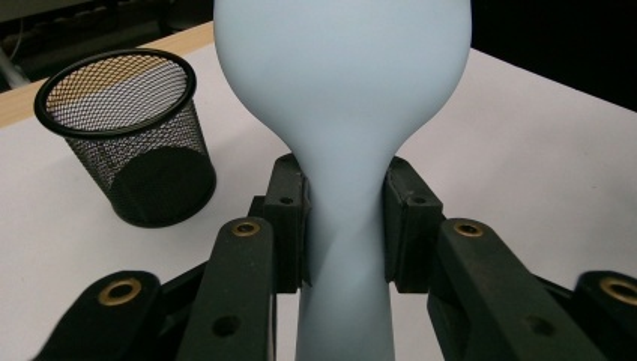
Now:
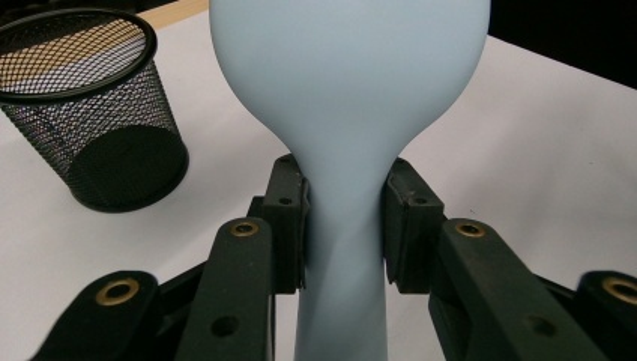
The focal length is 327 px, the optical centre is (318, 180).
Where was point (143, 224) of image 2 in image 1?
[176, 239]
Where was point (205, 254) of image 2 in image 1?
hidden
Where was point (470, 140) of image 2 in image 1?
[477, 163]
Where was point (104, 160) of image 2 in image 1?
[146, 183]
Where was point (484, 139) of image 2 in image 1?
[490, 162]
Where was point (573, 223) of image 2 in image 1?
[573, 245]
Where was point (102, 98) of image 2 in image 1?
[150, 132]
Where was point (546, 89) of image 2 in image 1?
[552, 113]
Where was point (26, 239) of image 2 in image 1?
[76, 250]
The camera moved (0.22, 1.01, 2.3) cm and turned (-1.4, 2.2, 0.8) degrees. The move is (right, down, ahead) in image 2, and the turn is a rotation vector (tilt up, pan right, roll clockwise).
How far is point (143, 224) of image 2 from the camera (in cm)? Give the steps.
In image 1: (176, 239)
Lens distortion: small
With the camera's turn undone = (176, 239) rotated by (1.4, -2.2, -0.8) degrees = (162, 234)
Shift in x = 162 - 143 = 19 px
Pixels from centre = 162 - 318 = -156 px
Depth = (focal length * move right - pixels from centre * move ahead) / shift = (327 * 0.22 - (-156) * 2.3) / 19 = (71.94 - (-358.8)) / 19 = 430.74 / 19 = 22.7 cm
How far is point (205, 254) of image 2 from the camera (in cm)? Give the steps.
In image 1: hidden, so can't triangulate
Estimated depth ≈ 20.8 cm
